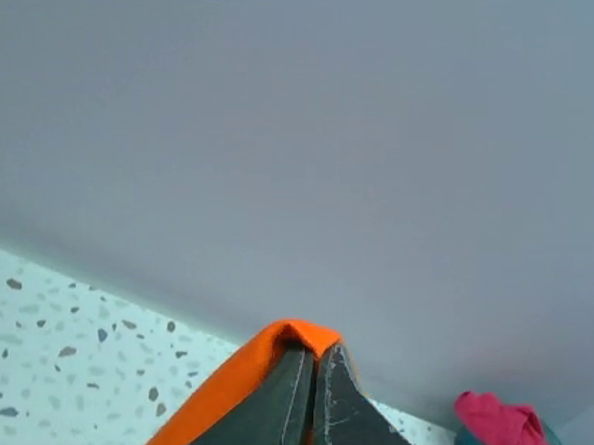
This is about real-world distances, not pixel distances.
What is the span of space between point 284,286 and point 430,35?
0.401m

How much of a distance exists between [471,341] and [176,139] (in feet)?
1.830

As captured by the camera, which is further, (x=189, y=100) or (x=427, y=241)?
(x=427, y=241)

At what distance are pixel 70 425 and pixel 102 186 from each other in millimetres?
288

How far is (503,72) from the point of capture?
63.1cm

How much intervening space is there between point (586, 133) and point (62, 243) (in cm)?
69.8

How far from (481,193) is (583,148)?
13.8 centimetres

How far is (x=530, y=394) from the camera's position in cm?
97.7

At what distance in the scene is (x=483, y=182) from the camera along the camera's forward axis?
28.09 inches

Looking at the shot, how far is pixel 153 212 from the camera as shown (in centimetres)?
75.0

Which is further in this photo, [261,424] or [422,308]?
[422,308]

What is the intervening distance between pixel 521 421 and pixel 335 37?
666 mm

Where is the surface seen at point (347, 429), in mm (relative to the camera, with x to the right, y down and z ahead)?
(8, 32, 84)

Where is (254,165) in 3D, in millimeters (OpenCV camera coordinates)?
(-52, -70, 706)

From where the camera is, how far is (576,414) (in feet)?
3.310

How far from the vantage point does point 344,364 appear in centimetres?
12.1

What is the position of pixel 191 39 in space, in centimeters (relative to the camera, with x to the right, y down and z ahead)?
(-11.2, -19.5, 62.0)

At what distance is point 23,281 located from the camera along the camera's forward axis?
733mm

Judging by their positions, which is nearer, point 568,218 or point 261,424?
point 261,424

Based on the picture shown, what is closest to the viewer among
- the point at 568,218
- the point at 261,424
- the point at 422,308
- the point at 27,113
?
the point at 261,424

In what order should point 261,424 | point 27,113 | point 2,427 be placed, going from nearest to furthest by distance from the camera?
1. point 261,424
2. point 2,427
3. point 27,113

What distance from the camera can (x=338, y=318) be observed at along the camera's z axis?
2.808ft

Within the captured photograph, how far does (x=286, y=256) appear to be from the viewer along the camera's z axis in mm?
788
